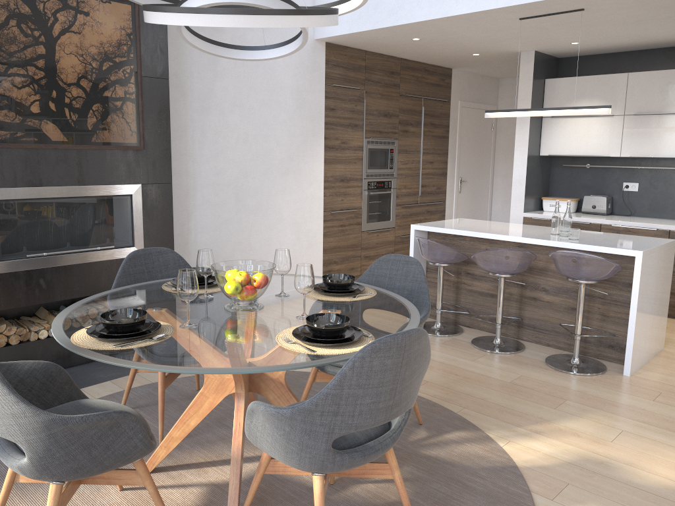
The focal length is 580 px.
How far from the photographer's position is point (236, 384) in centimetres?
239

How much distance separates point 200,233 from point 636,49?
4568 mm

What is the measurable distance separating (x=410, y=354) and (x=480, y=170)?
6.60 meters

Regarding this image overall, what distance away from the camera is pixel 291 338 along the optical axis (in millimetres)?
2108

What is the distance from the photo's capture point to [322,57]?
5.64 m

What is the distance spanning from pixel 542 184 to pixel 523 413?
12.2 feet

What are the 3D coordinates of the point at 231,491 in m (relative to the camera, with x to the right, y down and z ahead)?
(-0.41, 0.92, 2.25)

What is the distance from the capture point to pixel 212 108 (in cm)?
482

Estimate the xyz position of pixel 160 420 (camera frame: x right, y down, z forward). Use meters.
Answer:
(-0.87, 0.82, 2.88)

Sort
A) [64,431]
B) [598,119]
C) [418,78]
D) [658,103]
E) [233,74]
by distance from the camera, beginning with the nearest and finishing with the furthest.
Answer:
[64,431] < [233,74] < [658,103] < [598,119] < [418,78]

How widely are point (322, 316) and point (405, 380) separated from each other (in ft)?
1.44

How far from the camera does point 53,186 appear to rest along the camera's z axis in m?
3.67

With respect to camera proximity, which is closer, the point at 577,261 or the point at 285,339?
the point at 285,339

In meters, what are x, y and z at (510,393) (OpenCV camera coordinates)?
(1.07, 0.86, 3.60)

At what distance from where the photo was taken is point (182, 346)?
6.61 feet

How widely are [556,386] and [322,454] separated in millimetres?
2358

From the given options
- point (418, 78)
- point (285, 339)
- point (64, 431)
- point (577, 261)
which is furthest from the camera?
point (418, 78)

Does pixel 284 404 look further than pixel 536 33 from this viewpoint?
No

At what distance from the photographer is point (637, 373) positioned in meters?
3.96

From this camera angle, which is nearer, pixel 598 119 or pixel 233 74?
pixel 233 74

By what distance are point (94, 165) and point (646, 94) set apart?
193 inches

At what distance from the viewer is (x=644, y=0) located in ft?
13.1

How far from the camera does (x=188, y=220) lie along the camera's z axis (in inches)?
188
